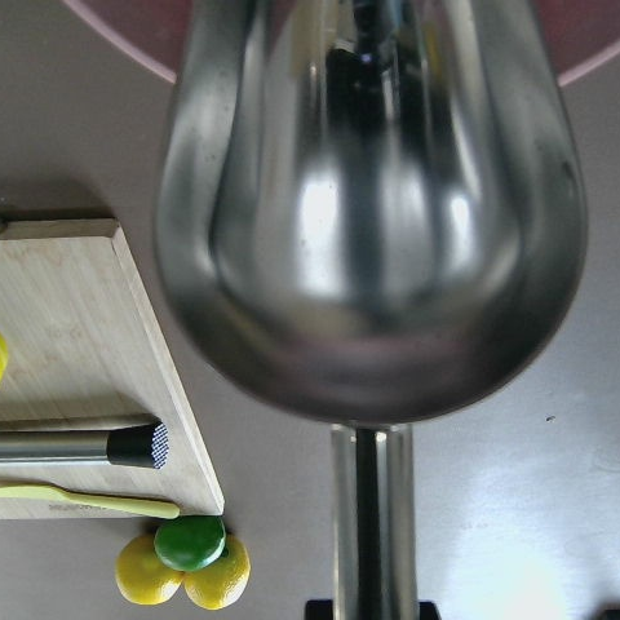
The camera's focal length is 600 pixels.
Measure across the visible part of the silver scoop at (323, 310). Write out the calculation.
Actual span ≈ 8.8 cm
Endpoints: (172, 310), (567, 310)
Apparent span = 567 − 172 = 395 px
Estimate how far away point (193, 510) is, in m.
0.530
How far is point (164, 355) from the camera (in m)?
0.386
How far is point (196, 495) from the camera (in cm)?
51.0
